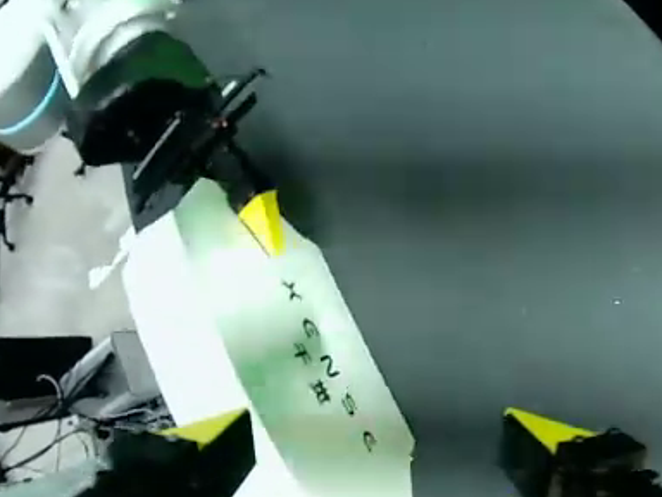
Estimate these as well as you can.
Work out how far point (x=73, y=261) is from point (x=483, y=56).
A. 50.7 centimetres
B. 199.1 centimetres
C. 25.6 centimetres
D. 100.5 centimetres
B

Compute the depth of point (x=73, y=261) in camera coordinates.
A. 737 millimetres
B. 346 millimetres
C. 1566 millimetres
C

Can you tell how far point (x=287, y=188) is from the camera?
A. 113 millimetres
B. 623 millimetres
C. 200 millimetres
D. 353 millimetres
D

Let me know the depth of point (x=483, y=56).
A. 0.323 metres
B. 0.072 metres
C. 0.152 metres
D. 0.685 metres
A

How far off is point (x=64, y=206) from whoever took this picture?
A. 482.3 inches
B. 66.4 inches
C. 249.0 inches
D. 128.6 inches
B

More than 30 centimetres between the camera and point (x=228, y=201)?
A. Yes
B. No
B

